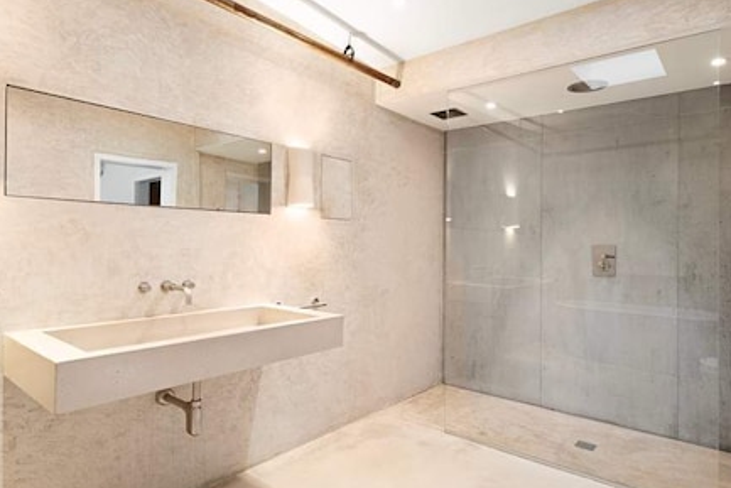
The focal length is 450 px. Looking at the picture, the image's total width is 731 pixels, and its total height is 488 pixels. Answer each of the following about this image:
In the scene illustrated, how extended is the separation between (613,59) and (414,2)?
119 centimetres

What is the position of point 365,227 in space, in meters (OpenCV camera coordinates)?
(0.00, -0.13, 3.33)

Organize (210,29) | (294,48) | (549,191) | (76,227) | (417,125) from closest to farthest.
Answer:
(76,227) → (210,29) → (294,48) → (549,191) → (417,125)

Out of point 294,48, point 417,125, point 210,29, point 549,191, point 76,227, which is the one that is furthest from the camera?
point 417,125

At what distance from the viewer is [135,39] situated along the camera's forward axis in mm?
2058

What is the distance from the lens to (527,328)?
3.44 m

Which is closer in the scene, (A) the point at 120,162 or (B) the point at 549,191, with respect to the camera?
(A) the point at 120,162

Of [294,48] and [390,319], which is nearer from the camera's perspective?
[294,48]

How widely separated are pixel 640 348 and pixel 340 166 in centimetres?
234

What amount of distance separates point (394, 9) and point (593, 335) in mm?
2545

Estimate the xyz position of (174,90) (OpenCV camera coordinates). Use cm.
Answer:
(-93, -75, 220)

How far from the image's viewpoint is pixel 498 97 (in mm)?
3101

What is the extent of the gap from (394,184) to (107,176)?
2113mm

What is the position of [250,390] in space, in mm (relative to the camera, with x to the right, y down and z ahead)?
(-655, 841, 2564)

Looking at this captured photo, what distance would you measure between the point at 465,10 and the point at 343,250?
1670 mm

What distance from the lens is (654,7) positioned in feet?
7.39

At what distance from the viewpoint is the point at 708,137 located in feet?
8.56

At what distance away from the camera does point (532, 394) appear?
3390 mm

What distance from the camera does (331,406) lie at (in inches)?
121

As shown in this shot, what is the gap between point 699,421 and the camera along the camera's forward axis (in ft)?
9.07

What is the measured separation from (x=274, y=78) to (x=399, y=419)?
2.54 metres

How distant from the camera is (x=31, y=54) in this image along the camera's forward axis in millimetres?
1771
